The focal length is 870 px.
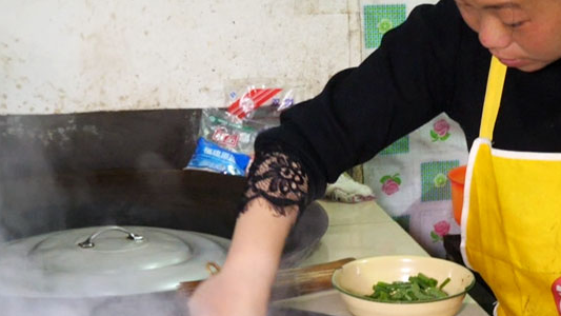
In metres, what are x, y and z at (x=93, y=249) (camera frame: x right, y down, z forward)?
(-0.35, 0.17, 1.68)

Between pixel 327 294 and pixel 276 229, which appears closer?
pixel 276 229

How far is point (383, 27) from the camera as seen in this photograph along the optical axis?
252cm

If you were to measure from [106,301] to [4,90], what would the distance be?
3.91ft

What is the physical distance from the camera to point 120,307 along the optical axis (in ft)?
4.55

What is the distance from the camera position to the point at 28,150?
244cm

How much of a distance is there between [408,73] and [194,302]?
1.79ft

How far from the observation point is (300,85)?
2.52 meters

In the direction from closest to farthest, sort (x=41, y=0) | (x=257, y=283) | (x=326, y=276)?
(x=257, y=283) → (x=326, y=276) → (x=41, y=0)

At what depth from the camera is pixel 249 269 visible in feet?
4.26

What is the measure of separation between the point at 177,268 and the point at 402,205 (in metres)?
1.16

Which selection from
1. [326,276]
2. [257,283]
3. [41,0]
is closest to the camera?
[257,283]

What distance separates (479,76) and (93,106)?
1287 mm

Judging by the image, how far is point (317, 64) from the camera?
8.26ft

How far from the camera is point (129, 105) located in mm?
2469

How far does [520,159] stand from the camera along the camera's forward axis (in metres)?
1.45

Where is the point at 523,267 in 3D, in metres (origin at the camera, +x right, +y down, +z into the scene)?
(0.42, 0.19, 1.47)

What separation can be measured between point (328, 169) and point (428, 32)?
30 centimetres

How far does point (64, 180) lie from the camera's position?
216 centimetres

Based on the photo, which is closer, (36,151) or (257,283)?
(257,283)

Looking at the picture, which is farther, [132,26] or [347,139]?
[132,26]

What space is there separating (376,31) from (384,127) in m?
1.09

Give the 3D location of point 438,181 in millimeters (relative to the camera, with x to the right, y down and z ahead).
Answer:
(481, 72, 2621)
